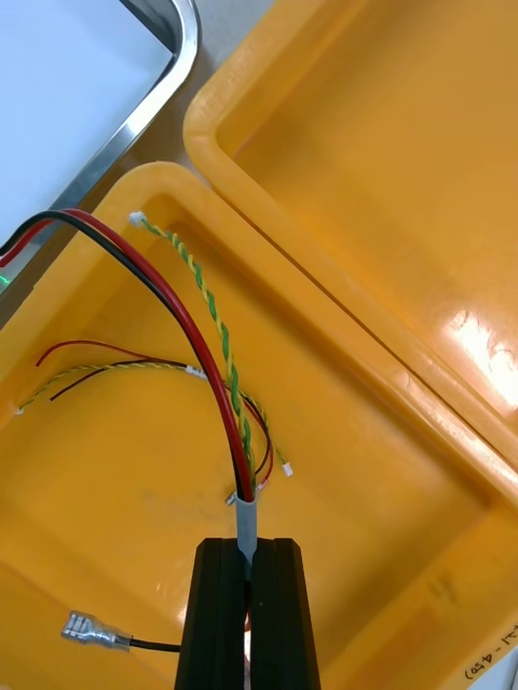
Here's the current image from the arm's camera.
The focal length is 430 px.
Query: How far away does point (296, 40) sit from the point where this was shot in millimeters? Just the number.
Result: 201
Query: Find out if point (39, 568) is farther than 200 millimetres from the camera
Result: Yes.
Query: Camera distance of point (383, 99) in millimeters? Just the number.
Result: 261
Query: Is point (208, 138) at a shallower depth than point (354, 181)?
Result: Yes.
